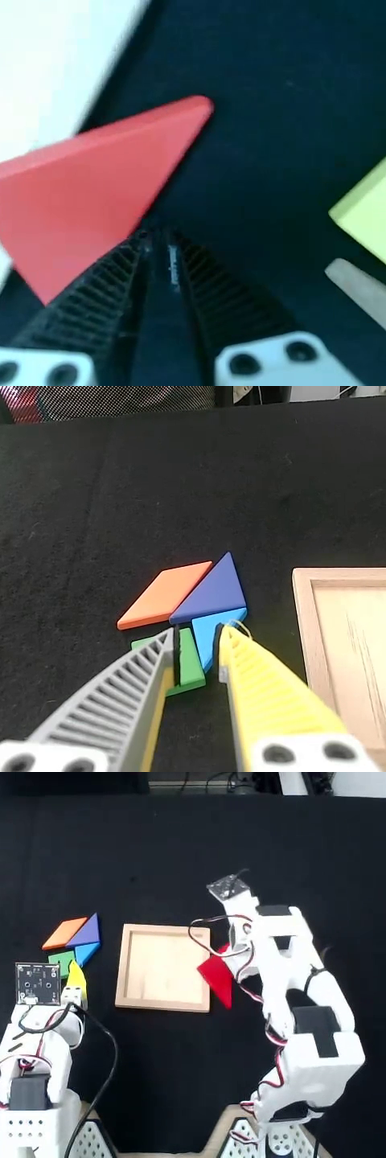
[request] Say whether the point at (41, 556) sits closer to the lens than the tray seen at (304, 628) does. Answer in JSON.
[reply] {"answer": false}
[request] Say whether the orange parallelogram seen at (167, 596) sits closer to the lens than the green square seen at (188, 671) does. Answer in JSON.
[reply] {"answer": false}
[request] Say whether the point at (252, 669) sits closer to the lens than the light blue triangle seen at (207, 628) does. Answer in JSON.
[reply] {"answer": true}
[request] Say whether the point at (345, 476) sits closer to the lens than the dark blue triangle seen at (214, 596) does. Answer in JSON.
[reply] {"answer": false}
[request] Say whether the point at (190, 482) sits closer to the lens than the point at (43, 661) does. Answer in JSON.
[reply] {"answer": false}
